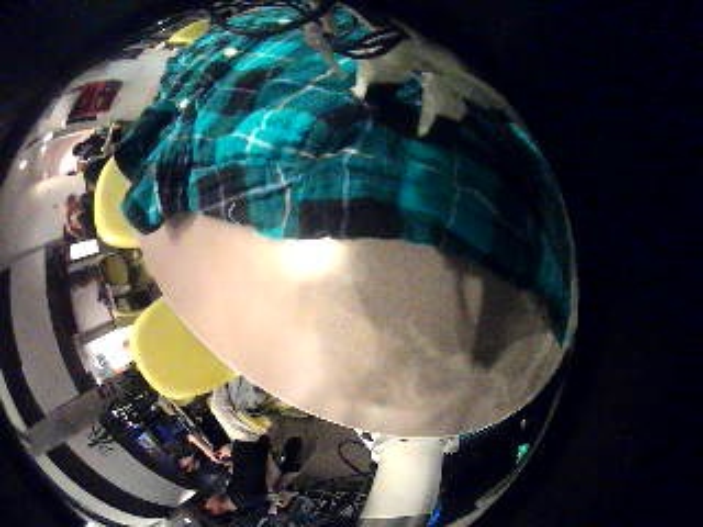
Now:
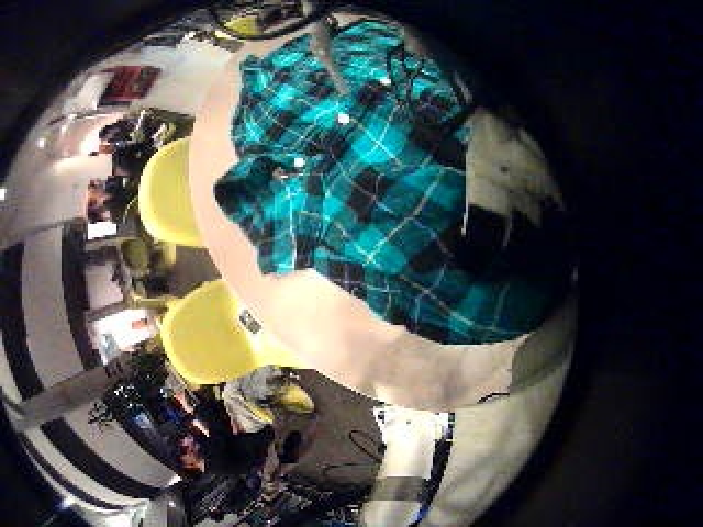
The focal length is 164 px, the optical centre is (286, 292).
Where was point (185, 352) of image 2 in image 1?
[156, 367]
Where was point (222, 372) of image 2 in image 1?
[196, 384]
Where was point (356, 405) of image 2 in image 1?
hidden
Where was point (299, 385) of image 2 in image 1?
hidden
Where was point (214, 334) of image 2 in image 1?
[184, 344]
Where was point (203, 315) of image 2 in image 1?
[170, 324]
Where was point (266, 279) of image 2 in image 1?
[171, 259]
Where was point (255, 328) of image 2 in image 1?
hidden
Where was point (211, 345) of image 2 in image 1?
[183, 356]
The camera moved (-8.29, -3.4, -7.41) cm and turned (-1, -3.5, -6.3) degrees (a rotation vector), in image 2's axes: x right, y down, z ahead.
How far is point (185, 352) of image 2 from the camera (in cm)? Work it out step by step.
Same point in image 1: (156, 367)
Lens distortion: too large to triangulate
Estimated depth ≈ 63.3 cm
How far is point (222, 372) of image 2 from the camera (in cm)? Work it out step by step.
Same point in image 1: (196, 384)
Lens distortion: too large to triangulate
Estimated depth ≈ 69.5 cm
